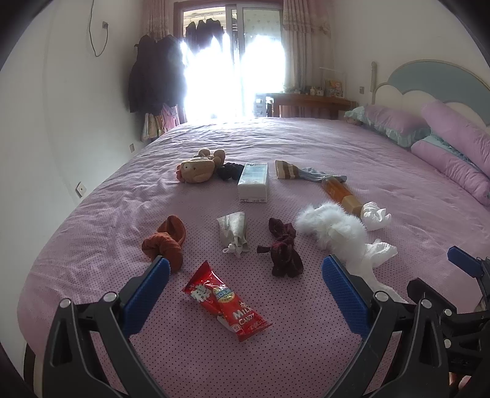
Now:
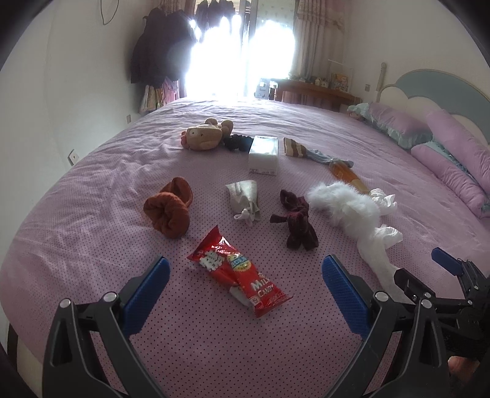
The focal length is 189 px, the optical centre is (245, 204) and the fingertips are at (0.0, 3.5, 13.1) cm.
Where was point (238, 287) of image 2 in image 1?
[222, 316]
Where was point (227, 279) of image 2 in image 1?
[213, 309]
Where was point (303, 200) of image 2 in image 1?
[289, 227]
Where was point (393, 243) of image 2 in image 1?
[385, 259]
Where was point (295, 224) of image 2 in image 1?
[276, 255]
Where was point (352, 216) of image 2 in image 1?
[337, 239]
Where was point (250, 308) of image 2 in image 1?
[235, 334]
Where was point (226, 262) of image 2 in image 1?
[213, 295]
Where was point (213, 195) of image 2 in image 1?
[206, 229]
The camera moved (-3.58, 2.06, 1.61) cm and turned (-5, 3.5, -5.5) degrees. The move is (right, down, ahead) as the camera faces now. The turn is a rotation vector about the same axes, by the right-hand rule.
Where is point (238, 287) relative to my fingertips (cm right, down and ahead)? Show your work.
In image 1: (222, 316)
Lens distortion: too large to triangulate
Depth by eye ~ 15.0 cm
Right of the camera ~ -0.6 cm
Down from the camera ~ 7.0 cm
From the fingertips = (right, down, depth) - fingertips = (-0.6, 7.0, 15.0) - (0.0, 3.5, 13.1) = (-0.6, 3.5, 1.9) cm
Is that point where the fingertips would close? no
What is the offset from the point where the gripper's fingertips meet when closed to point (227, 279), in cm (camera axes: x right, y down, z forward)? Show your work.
In image 1: (213, 309)
Lens distortion: too large to triangulate
Depth by eye ~ 15.7 cm
Right of the camera ~ -1.7 cm
Down from the camera ~ 6.6 cm
From the fingertips = (right, down, depth) - fingertips = (-1.7, 6.6, 15.7) - (0.0, 3.5, 13.1) = (-1.7, 3.1, 2.6) cm
Is that point where the fingertips would close? no
